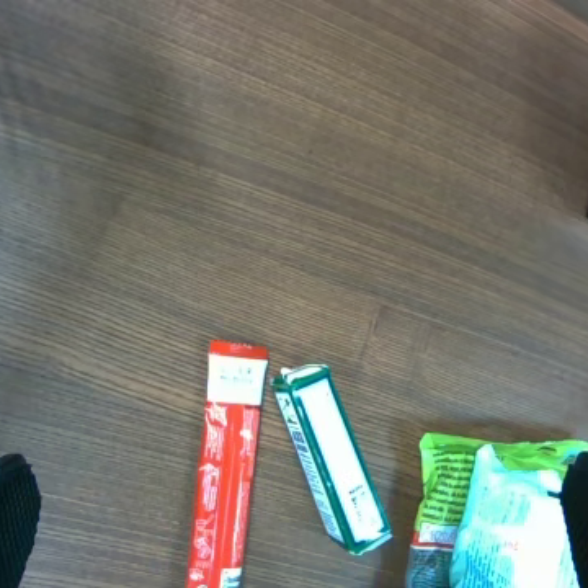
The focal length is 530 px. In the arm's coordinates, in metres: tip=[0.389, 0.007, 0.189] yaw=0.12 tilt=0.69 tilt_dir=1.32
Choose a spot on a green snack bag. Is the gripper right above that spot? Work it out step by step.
Green snack bag: pixel (449, 451)
Spot straight below the gripper: (193, 421)
Gap right in the picture ≈ 0.145 m
Gap up in the picture ≈ -0.017 m
Picture right, in the arm's axes = (cos(yaw), sin(yaw)) = (cos(0.12), sin(0.12)) = (0.993, 0.120)
Picture up, in the arm's axes = (-sin(yaw), cos(yaw)) = (-0.120, 0.993)
Move = gap right × picture right + gap up × picture up = 0.145 × (0.993, 0.120) + (-0.017) × (-0.120, 0.993) = (0.146, 0.001) m
Goal = tip + move = (0.389, 0.007) + (0.146, 0.001) = (0.535, 0.008) m
Distance to move = √(0.146² + 0.001²) = 0.146 m
Lined up (within 0.02 m)? 0.146 ≥ 0.02, so no
